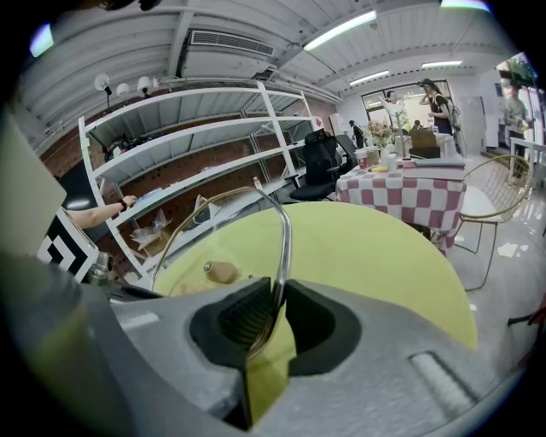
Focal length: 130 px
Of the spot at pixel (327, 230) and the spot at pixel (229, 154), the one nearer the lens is the spot at pixel (327, 230).
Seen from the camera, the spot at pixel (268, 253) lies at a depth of 20.9 cm.
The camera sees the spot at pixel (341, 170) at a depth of 223.7 cm.
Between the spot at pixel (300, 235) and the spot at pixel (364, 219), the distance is 13.2 cm.
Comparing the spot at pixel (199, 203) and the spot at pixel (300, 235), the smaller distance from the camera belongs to the spot at pixel (300, 235).
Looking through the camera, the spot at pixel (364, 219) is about 22.4 cm away.
